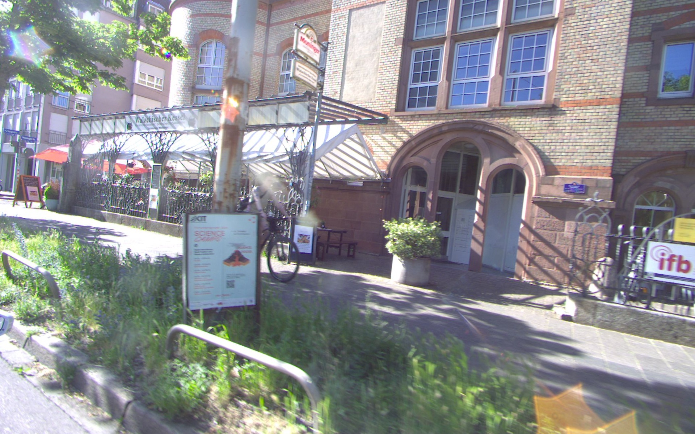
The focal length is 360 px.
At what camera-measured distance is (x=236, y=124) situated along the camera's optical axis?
3329mm

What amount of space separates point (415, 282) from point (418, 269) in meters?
0.26

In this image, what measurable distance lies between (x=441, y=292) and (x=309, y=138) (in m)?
5.36

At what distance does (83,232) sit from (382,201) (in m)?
8.33

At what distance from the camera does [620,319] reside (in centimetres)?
505

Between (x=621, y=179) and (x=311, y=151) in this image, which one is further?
(x=621, y=179)

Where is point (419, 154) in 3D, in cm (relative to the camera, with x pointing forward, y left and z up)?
(1105, -219, 216)

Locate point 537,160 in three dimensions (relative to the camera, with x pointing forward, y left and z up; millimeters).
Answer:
(9168, -4840, 1650)

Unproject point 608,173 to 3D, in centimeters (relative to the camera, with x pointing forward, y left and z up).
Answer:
(842, -611, 120)

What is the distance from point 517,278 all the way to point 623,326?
4.49m

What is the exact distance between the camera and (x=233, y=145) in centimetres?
333

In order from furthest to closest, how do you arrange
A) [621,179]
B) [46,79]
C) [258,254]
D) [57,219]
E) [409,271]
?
1. [57,219]
2. [621,179]
3. [46,79]
4. [409,271]
5. [258,254]

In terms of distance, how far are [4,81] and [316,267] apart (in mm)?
7510

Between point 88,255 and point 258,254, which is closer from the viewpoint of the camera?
point 258,254

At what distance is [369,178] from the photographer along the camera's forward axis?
37.7 ft

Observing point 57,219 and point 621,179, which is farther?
point 57,219

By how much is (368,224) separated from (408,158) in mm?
2358

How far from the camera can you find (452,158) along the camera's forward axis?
45.7ft

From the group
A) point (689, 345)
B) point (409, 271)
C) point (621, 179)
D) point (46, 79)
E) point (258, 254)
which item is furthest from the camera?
point (621, 179)

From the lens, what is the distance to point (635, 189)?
985 cm

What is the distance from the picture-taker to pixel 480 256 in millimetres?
9971

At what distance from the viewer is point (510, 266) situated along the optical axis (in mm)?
10783

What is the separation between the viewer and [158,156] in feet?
36.8
